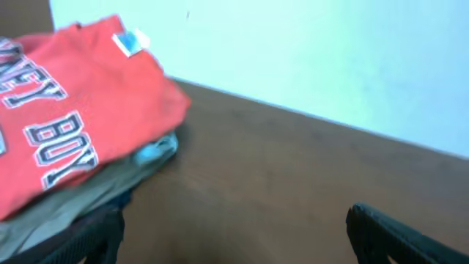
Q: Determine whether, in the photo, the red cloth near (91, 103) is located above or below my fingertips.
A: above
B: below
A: A
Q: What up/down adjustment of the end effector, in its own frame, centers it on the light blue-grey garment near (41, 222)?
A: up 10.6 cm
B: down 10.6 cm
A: B
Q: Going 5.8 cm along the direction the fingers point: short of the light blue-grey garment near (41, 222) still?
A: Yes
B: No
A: A
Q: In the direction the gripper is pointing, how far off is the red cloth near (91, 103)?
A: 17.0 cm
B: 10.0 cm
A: A
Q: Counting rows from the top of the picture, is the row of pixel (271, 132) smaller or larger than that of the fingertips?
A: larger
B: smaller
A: B
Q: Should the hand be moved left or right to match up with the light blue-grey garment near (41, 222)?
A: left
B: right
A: A
